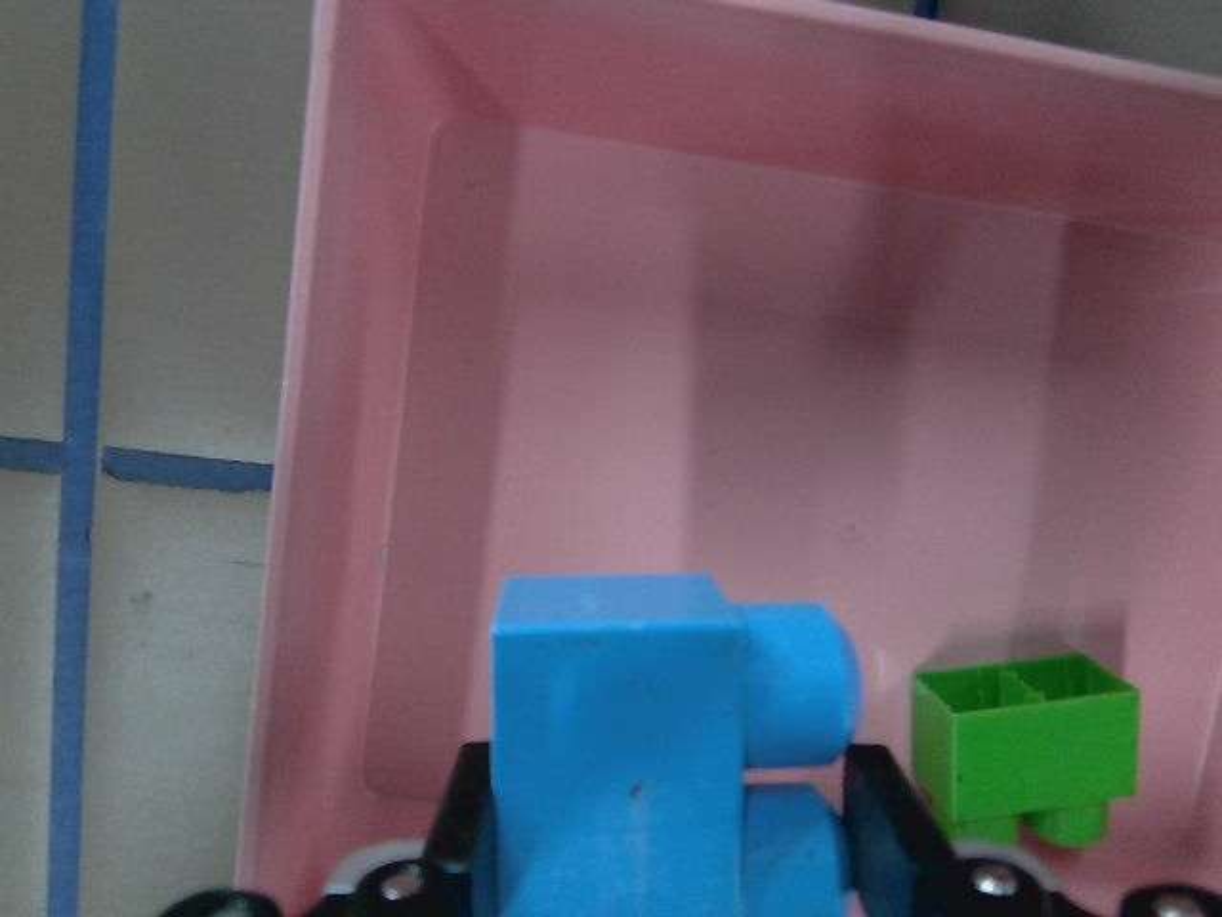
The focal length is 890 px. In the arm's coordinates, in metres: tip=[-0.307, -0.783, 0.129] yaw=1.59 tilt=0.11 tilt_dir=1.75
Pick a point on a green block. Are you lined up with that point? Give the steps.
Green block: at (1016, 740)
Going straight down, the gripper lands at: (684, 779)
Gap right in the image ≈ 0.127 m
Gap up in the image ≈ -0.046 m (measured in the arm's xy plane; from this camera angle, the point appears above the landing spot)
Image right, in the arm's axes = (cos(yaw), sin(yaw)) = (cos(1.59), sin(1.59)) = (-0.019, 1.000)
Image up, in the arm's axes = (-sin(yaw), cos(yaw)) = (-1.000, -0.019)
Move = gap right × image right + gap up × image up = 0.127 × (-0.019, 1.000) + (-0.046) × (-1.000, -0.019) = (0.044, 0.128) m
Target = tip + move = (-0.307, -0.783) + (0.044, 0.128) = (-0.263, -0.655) m
Distance to move = √(0.044² + 0.128²) = 0.135 m
Lined up (within 0.02 m)? 0.135 ≥ 0.02, so no
